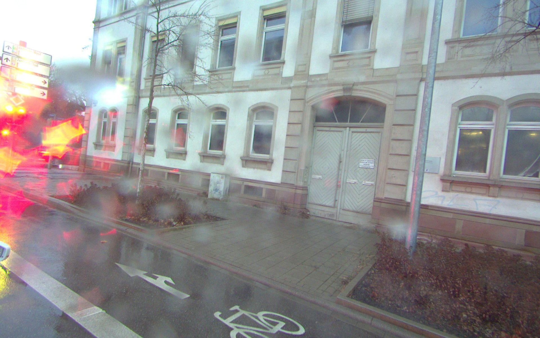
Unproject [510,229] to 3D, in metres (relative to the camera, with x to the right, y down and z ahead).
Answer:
(5.89, 1.26, 6.83)

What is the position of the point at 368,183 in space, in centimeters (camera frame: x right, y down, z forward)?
(318, 22, 911)

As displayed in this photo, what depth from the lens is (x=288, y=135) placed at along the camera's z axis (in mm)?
10202

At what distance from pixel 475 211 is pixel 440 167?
1.36 m

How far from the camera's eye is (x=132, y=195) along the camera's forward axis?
7.19m

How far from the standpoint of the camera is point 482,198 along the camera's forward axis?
23.6 feet

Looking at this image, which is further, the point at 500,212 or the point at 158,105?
the point at 158,105

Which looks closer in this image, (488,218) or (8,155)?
(488,218)

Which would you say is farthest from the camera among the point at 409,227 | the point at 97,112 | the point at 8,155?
the point at 8,155

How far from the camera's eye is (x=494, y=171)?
23.4ft

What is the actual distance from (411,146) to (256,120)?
584 cm

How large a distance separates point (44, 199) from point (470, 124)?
11.9 m

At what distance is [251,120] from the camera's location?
444 inches

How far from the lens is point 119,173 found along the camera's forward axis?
616 inches

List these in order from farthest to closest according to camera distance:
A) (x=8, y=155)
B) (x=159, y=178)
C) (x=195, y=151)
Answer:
(x=8, y=155)
(x=159, y=178)
(x=195, y=151)

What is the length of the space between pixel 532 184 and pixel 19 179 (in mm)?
17388

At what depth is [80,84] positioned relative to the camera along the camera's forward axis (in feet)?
48.3

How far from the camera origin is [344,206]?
31.1ft

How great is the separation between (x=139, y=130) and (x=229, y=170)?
6871mm

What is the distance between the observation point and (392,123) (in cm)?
840

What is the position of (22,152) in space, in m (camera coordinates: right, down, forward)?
(-27.77, -2.60, 30.94)

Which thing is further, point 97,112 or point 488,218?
point 97,112

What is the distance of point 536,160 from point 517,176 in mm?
506
